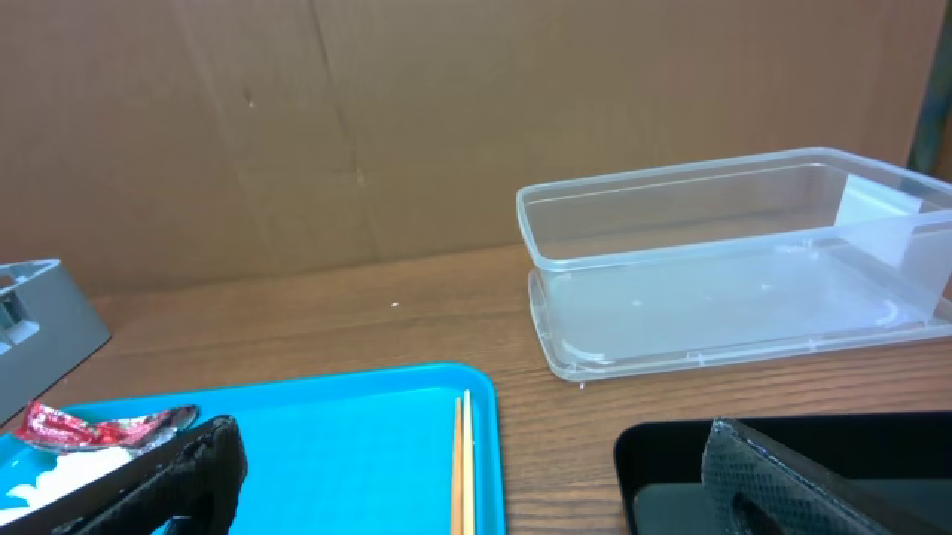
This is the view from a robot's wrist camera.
Q: After a 27 cm push forward along its pointing axis, is the end effector still shy of the black tray near x=887, y=451?
A: No
Q: In the direction the gripper is pointing, how far off is the red wrapper near x=54, y=431?
A: About 20.8 cm
Q: how far to strafe and how far to raise or lower to aim at the black tray near x=887, y=451
A: 22.2 cm right / 12.6 cm down
